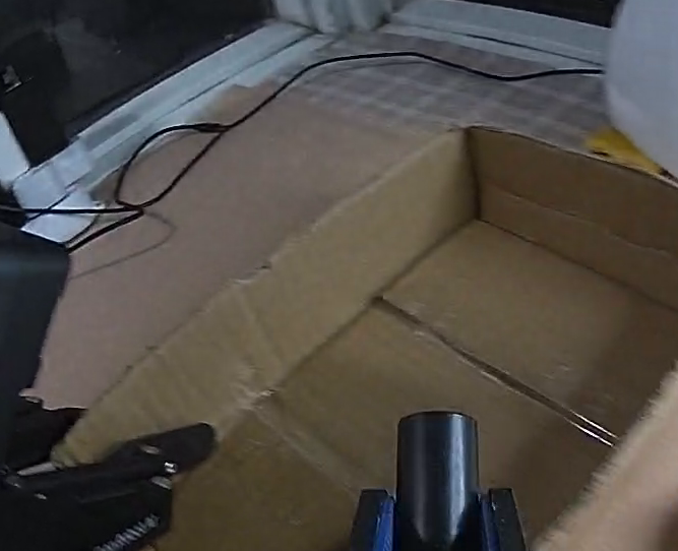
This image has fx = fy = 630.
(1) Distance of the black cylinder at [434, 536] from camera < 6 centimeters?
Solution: No.
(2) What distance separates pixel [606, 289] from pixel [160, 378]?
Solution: Roughly 21.1 centimeters.
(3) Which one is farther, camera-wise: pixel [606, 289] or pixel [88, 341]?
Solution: Pixel [88, 341].
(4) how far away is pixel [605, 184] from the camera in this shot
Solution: Roughly 26.9 centimeters.
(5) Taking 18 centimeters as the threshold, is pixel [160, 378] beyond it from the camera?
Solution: Yes.
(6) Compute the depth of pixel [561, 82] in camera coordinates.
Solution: Roughly 46.5 centimeters.
